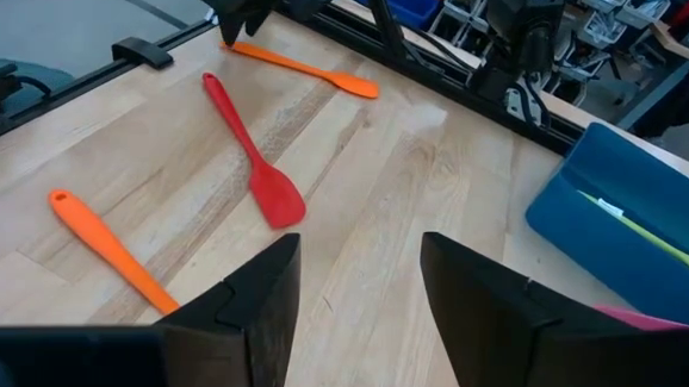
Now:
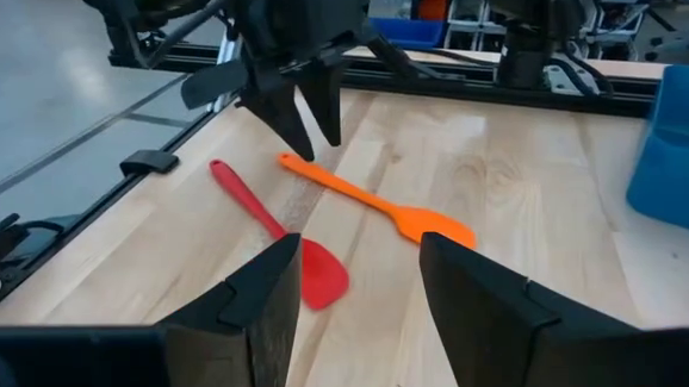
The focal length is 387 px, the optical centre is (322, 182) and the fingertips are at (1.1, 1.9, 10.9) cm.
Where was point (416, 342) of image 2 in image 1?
[345, 270]
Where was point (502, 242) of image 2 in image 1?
[427, 218]
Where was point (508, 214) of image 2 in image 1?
[439, 198]
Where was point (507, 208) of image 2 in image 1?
[440, 193]
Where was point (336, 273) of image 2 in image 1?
[297, 203]
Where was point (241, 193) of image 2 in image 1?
[228, 112]
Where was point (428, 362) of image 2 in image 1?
[349, 286]
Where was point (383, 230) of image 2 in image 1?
[341, 181]
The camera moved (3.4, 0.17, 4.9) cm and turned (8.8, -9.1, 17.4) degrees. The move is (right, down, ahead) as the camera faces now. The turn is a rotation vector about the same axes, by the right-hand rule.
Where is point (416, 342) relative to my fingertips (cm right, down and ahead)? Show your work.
In image 1: (345, 270)
Lens distortion: small
Without the rotation = (345, 270) rotated by (-8.8, 9.1, -17.4) degrees = (447, 316)
Parallax in x = 447 − 416 = 31 px
Pixels from centre = 447 − 322 = 125 px
Depth = (focal length × move right − pixels from centre × move ahead) ÷ parallax = (387 × 3.4 − 125 × 4.9) ÷ 31 = (1315.8 − 612.5) ÷ 31 = 703.3 ÷ 31 = 22.7 cm
Right of the camera = (x − centre x) × depth ÷ focal length = (416 − 322) × 22.7 ÷ 387 = 5.5 cm
Down from the camera = (y − centre y) × depth ÷ focal length = (342 − 182) × 22.7 ÷ 387 = 9.4 cm
From the fingertips = (right, down, depth) − fingertips = (5.5, 9.4, 22.7) − (1.1, 1.9, 10.9) = (4.4, 7.5, 11.8) cm
Would the fingertips close on that exact spot? no
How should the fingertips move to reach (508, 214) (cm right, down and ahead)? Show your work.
In image 1: (439, 198)
Lens distortion: small, but the shift is too small to rely on once the turn is undone
Estimated depth ≈ 32.3 cm
Right of the camera = (x − centre x) × depth ÷ focal length = (508 − 322) × 32.3 ÷ 387 = 15.5 cm
Down from the camera = (y − centre y) × depth ÷ focal length = (214 − 182) × 32.3 ÷ 387 = 2.7 cm
From the fingertips = (right, down, depth) − fingertips = (15.5, 2.7, 32.3) − (1.1, 1.9, 10.9) = (14.4, 0.8, 21.4) cm
Would the fingertips close on that exact spot? no
